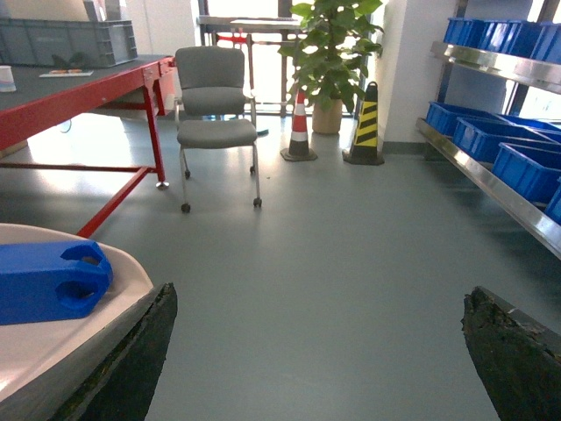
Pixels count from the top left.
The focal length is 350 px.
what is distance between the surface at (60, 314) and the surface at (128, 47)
Approximately 7.7 feet.
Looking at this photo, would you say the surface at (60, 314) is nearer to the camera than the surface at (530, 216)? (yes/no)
Yes.
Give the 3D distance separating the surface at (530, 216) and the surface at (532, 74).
Approximately 2.1 feet.
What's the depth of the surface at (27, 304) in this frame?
Approximately 0.8 feet.
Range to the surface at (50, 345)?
Approximately 0.8 feet.
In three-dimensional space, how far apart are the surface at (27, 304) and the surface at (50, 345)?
Approximately 0.1 feet.
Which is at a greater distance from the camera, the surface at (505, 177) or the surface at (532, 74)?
The surface at (505, 177).
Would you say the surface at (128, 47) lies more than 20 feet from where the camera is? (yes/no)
No.
